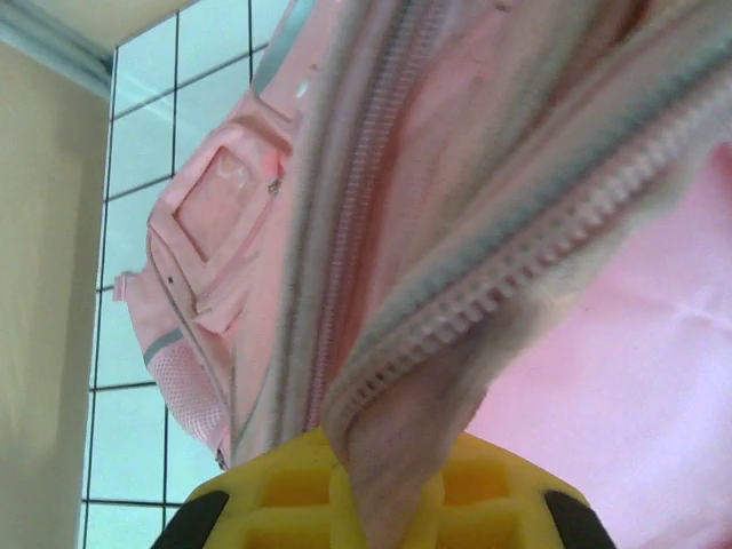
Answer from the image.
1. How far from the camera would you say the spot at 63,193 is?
About 50.4 cm
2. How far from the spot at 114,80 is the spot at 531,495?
About 61.5 cm
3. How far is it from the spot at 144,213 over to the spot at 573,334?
About 40.9 cm
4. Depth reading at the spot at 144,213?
About 45.4 cm
